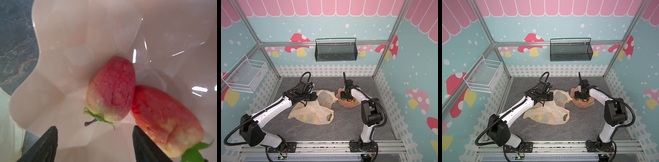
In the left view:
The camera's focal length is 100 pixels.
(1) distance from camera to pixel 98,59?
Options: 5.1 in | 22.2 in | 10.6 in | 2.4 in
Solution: 5.1 in
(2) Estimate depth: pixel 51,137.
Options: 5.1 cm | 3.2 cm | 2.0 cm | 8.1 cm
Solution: 8.1 cm
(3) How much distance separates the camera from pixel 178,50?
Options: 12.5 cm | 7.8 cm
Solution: 12.5 cm
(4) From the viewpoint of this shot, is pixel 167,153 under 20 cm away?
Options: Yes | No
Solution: Yes
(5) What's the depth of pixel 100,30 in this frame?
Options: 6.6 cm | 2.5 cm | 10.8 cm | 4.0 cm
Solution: 10.8 cm
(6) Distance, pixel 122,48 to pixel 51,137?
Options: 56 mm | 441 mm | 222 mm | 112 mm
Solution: 112 mm
